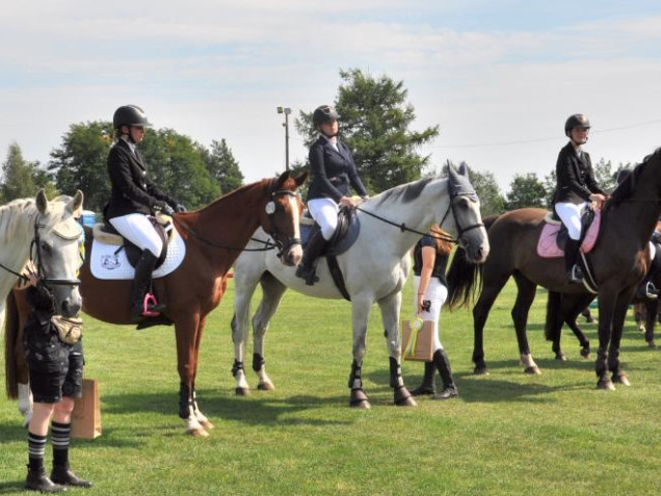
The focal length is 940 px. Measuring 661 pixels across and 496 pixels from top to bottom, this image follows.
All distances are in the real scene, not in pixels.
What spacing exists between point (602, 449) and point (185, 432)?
3.96m

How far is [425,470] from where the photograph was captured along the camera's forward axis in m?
7.77

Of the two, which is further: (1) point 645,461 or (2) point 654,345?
(2) point 654,345

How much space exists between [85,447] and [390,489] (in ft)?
10.0

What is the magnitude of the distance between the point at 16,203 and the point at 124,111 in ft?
8.16

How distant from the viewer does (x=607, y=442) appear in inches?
350

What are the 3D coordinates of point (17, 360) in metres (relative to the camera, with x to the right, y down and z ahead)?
(-3.06, 1.09, 8.99)

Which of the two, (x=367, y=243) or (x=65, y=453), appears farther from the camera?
(x=367, y=243)

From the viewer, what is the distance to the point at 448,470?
7785 millimetres

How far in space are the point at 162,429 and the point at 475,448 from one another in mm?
3118

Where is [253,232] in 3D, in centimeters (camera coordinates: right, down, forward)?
(-80, -16, 963)

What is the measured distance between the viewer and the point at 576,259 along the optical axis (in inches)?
487

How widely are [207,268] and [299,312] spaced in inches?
534

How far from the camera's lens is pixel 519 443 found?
350 inches

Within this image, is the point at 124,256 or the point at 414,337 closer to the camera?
the point at 124,256

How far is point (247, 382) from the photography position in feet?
41.5

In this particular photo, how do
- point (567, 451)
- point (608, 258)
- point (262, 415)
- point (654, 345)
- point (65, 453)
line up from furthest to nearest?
point (654, 345), point (608, 258), point (262, 415), point (567, 451), point (65, 453)

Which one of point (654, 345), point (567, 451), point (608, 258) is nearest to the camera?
point (567, 451)

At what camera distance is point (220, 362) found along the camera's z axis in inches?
565

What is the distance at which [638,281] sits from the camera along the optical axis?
1216cm

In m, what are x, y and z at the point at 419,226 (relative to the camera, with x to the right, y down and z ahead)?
(1.01, -0.25, 10.81)

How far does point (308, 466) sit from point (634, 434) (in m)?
3.44

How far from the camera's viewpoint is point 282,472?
765 centimetres
